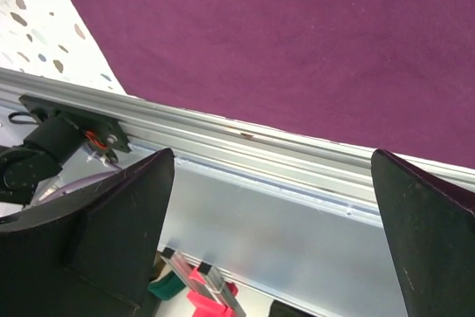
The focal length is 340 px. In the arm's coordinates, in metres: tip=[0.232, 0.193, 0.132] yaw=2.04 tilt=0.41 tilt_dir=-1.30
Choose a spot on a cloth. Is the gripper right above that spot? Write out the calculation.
Cloth: at (364, 22)
Where the gripper would land: (344, 20)
Error right in the picture ≈ 0.014 m
Error up in the picture ≈ 0.002 m
Picture right, in the arm's axes = (cos(yaw), sin(yaw)) = (cos(2.04), sin(2.04)) = (-0.452, 0.892)
Picture up, in the arm's axes = (-sin(yaw), cos(yaw)) = (-0.892, -0.452)
Move = error right × picture right + error up × picture up = 0.014 × (-0.452, 0.892) + 0.002 × (-0.892, -0.452) = (-0.008, 0.012) m
New position = tip + move = (0.232, 0.193) + (-0.008, 0.012) = (0.224, 0.205) m
Distance to move = √((-0.008)² + 0.012²) = 0.014 m
Lined up (within 0.02 m)? 0.014 < 0.02, so yes
